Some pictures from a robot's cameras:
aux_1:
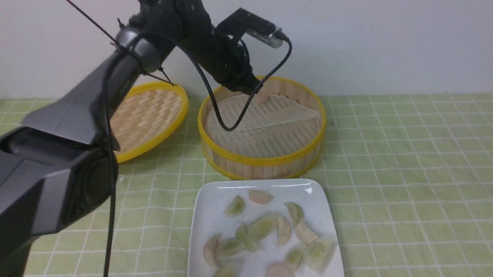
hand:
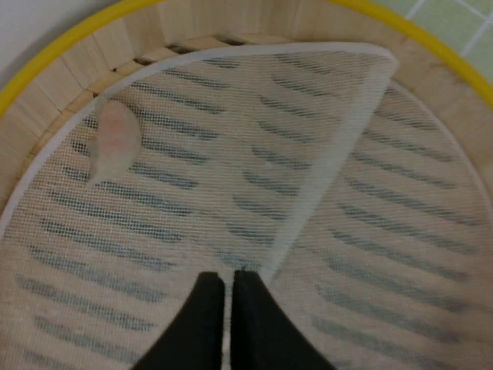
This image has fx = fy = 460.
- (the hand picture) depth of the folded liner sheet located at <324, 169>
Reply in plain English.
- Around 235 millimetres.
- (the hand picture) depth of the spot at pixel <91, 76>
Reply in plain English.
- It's about 230 millimetres away.
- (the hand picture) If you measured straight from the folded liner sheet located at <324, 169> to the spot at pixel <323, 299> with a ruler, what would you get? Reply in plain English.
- That's roughly 64 millimetres.
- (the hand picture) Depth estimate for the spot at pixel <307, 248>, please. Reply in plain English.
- Around 223 millimetres.
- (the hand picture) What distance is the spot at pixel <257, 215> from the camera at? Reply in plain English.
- That's 226 millimetres.
